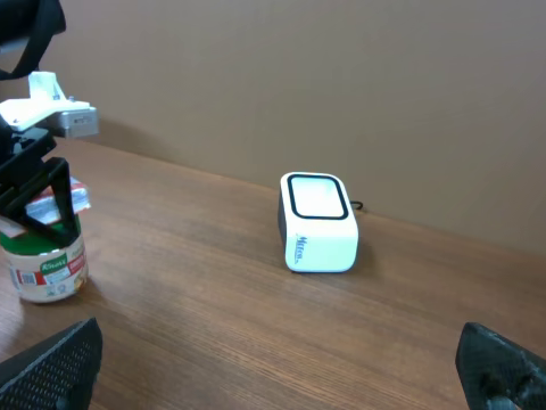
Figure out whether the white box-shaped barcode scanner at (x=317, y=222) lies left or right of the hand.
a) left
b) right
b) right
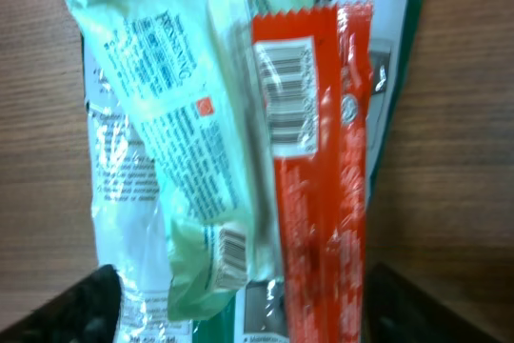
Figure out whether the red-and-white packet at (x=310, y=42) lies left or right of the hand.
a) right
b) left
a) right
